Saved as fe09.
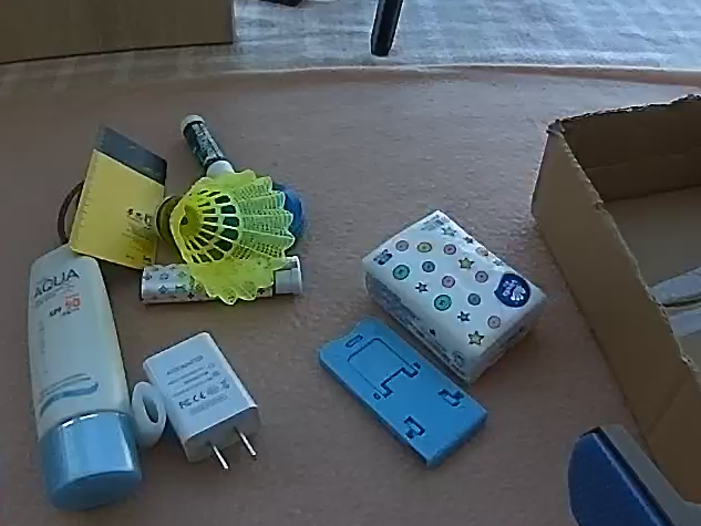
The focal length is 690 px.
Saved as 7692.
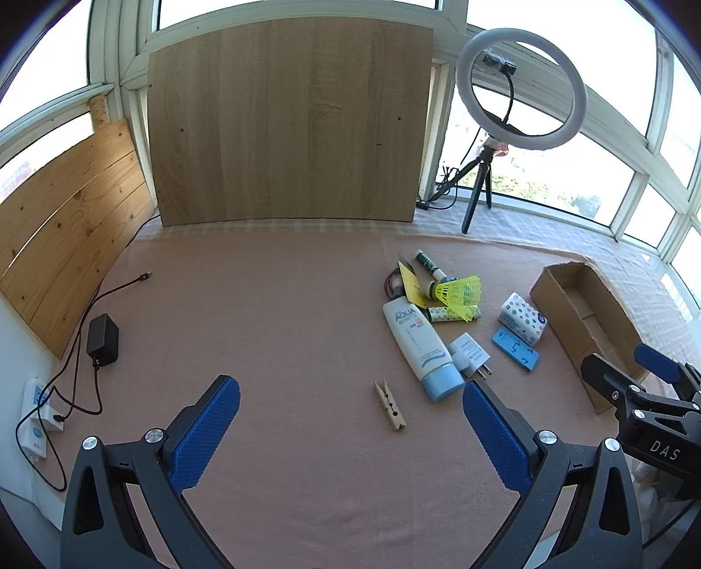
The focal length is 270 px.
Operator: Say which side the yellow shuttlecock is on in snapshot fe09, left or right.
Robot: Left.
